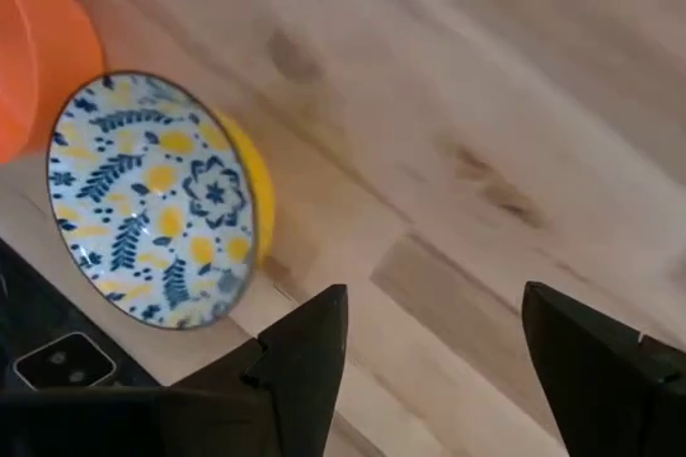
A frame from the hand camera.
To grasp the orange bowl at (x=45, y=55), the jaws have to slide left.
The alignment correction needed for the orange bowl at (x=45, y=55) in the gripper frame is 19 cm to the left and 7 cm up.
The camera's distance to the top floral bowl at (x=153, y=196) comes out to 23 cm.
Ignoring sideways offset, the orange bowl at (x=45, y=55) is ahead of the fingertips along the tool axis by 12 cm.
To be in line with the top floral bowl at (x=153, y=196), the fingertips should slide 15 cm to the left.
